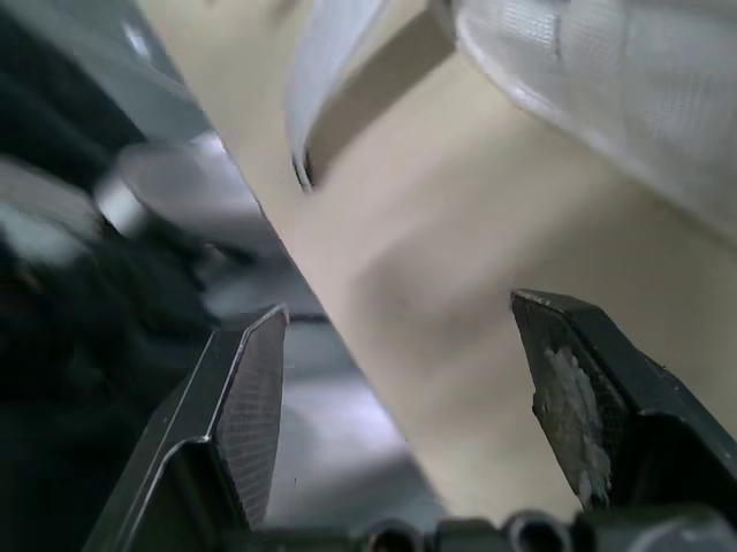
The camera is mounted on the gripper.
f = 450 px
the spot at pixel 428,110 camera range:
6 in
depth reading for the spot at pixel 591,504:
3 in
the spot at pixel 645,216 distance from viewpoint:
5 in
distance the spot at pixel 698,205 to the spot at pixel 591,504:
3 in
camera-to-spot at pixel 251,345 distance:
3 in
